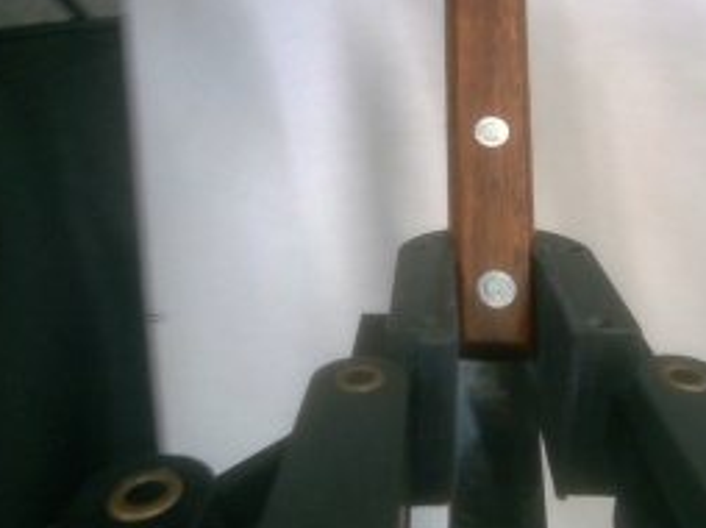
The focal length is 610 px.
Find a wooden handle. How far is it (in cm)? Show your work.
Location: (490, 207)
Edges: (448, 133), (529, 130)
Apparent span = √((529 - 448)² + (133 - 130)²) = 81 px
Physical span ≈ 1.2 cm
Depth = focal length · physical span / apparent span = 610 · 1.2 / 81 = 9.0 cm
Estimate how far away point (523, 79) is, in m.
0.092
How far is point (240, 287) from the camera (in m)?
0.160
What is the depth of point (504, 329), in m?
0.086
